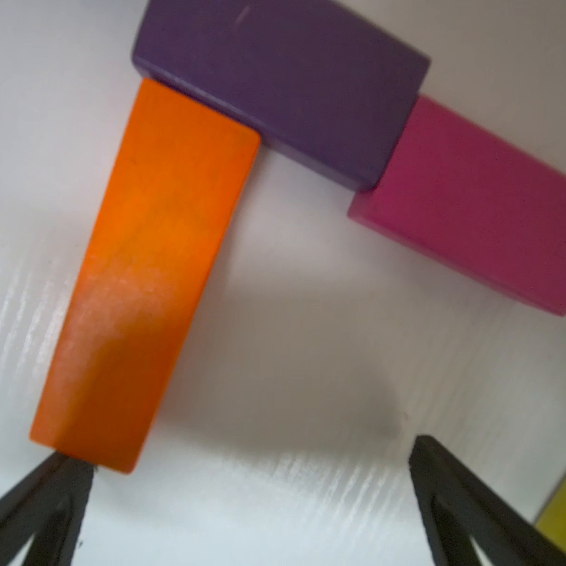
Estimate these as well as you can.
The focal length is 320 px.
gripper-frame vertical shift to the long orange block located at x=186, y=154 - Up by 8.0 centimeters
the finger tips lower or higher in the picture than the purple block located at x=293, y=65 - Lower
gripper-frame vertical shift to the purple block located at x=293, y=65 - Up by 9.6 centimeters
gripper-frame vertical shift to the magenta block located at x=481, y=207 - Up by 6.8 centimeters
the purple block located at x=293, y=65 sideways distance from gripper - Right by 1.0 centimeters
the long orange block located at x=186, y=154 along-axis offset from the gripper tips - 1.4 centimeters
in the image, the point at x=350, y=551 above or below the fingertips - Below
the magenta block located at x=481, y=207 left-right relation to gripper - Right
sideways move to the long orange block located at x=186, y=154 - Left by 1.4 centimeters
